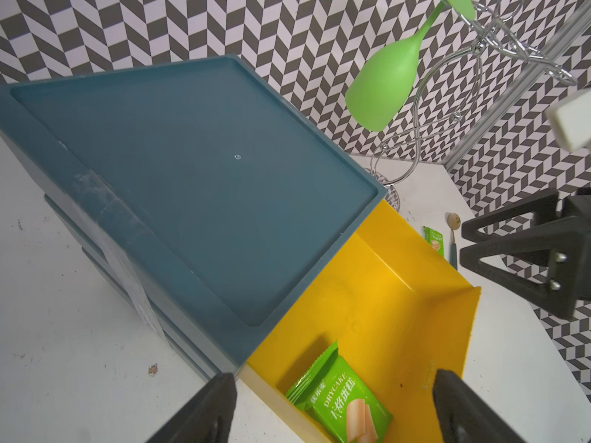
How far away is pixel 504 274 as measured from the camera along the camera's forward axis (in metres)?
0.184

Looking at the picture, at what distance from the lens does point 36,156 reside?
0.143m

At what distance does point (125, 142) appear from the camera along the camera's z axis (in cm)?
16.9

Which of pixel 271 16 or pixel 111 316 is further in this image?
pixel 271 16

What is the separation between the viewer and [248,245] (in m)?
0.157

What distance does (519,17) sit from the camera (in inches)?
19.67

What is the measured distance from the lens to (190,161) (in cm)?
17.8

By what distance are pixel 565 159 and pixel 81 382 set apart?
3.203ft

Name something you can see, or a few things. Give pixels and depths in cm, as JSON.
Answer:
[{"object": "green packet", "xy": [342, 403], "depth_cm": 19.9}]

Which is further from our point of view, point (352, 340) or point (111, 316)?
point (111, 316)

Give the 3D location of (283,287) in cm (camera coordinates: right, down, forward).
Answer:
(-0.7, 3.8, 14.9)

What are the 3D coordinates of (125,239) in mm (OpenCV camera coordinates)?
(-86, 9, 134)

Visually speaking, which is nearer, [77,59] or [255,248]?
[255,248]

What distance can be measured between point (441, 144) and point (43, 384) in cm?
95.9

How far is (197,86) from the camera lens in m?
0.224

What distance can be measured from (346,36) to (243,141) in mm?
384

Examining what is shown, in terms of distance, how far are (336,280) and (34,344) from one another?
12.75 inches

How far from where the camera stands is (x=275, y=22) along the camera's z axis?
41.7 centimetres
